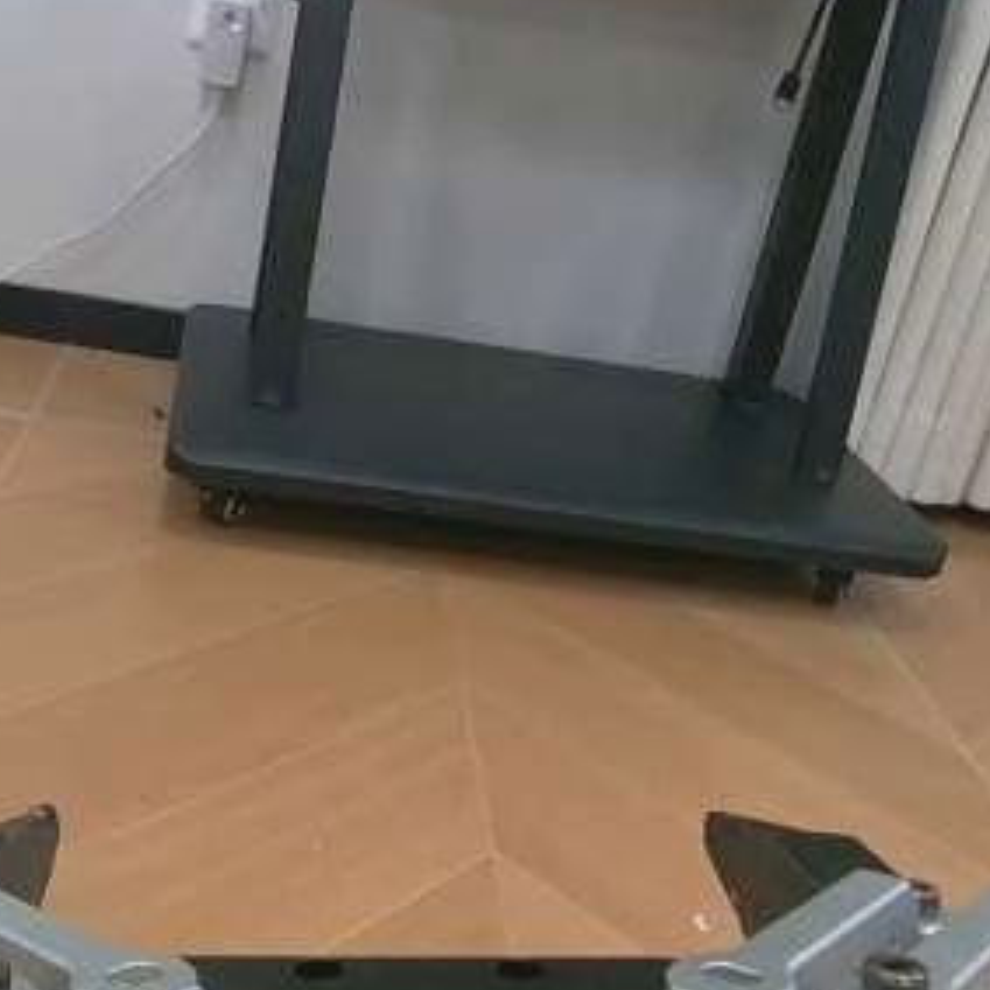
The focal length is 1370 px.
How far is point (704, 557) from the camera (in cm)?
131.6
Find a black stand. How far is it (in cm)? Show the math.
Location: (316, 411)
Edge pixels: (287, 104), (916, 135)
Span in pixels = sqrt((916 - 287)^2 + (135 - 104)^2) = 630 px
Actual span ≈ 56.2 cm
Distance = focal length * actual span / span in pixels = 1370 * 56.2 / 630 = 122.2 cm
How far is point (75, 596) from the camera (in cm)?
106.0
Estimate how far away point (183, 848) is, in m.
0.812
